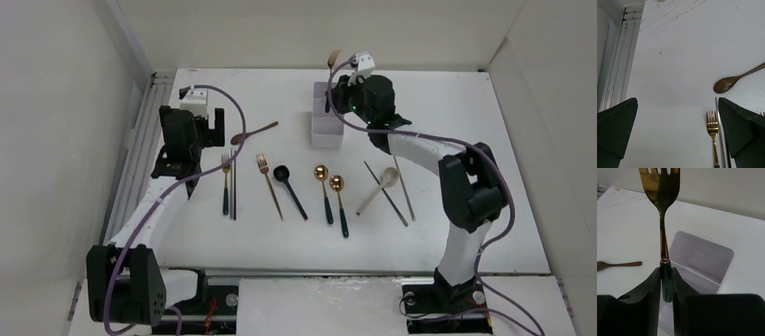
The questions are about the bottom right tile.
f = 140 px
Tell me: the small white rectangular box located at column 723, row 262 or the brown wooden spoon located at column 616, row 265, which is nearer the camera?
The small white rectangular box.

Judging from the image, how far is the small white rectangular box located at column 723, row 262 from the dark green handle located at column 666, row 285?
12.6 cm.

Depth to the point at column 612, row 311, please.
3.5 cm.

Could you estimate how far the point at column 605, row 235 is from the camera?
44.1 cm.

From where the camera sits, does the dark green handle located at column 666, row 285 lie nearer than the point at column 667, row 188? (Y/N)
N.

what is distance between the brown wooden spoon located at column 616, row 265 and the point at column 667, row 188
34.3 cm.

